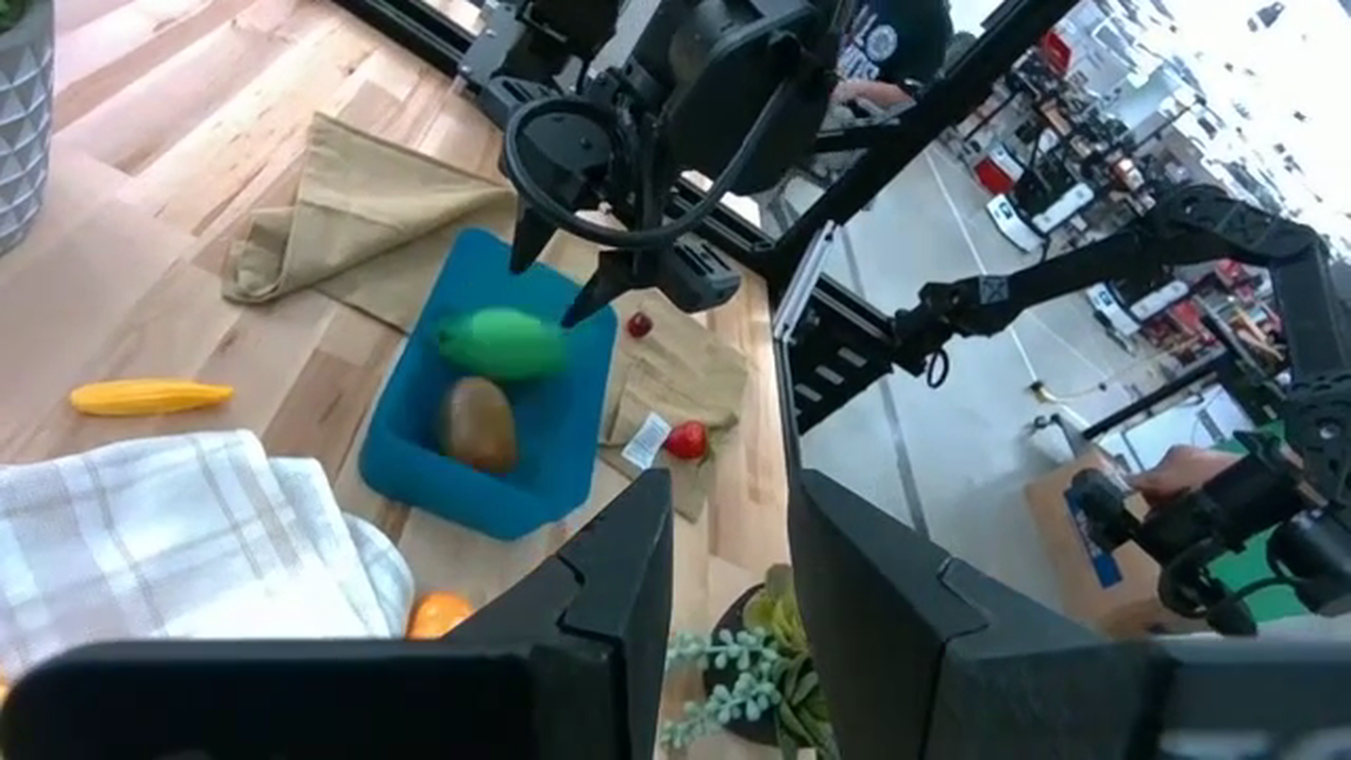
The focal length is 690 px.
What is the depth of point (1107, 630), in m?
2.557
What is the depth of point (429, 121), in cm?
62.5
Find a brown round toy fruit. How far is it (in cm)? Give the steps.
Position in the image: (476, 425)
Edges: (440, 425), (514, 425)
Size in pixels = 514 - 440 = 74 px
Actual size ~ 4.3 cm
Distance from the camera = focal length * actual size / size in pixels = 690 * 4.3 / 74 = 40.1 cm
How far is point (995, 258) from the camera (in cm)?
471.0
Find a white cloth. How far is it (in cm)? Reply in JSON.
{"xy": [180, 537], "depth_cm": 29.8}
